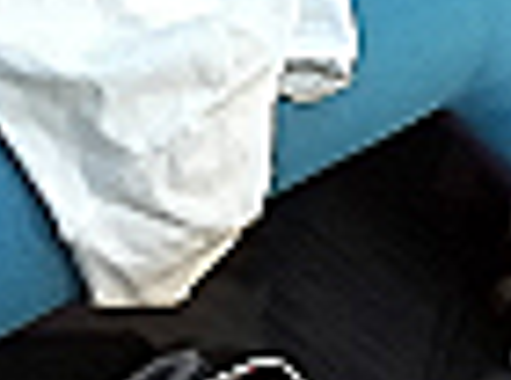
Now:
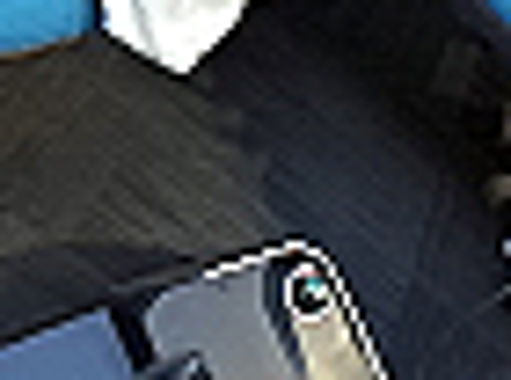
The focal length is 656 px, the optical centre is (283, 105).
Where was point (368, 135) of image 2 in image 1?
[370, 248]
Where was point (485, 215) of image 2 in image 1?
[492, 324]
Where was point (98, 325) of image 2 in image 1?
out of view
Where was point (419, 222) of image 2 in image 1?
[425, 341]
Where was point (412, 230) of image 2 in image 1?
[417, 351]
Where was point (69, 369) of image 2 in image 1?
out of view
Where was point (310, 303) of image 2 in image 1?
out of view
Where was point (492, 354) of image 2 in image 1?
out of view
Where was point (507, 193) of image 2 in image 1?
out of view
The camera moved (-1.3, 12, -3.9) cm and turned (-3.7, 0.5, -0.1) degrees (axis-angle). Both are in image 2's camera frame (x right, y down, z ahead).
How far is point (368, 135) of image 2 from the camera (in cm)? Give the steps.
Match in image 1: (370, 248)
Lens distortion: small
With the camera's turn undone = (370, 248) rotated by (3.7, -0.5, 0.1) degrees = (363, 204)
Disparity in y = 204 − 135 = 69 px
Pixels from centre = 204 − 105 = 99 px
Depth = (focal length × move down − pixels from centre × move ahead) / disparity = (656 × 12 − 99 × (-3.9)) / 69 = (7872 − (-386.1)) / 69 = 8258.1 / 69 = 119.7 cm
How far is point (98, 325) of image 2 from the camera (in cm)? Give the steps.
Match in image 1: out of view, so can't triangulate
Estimated depth ≈ 60.9 cm
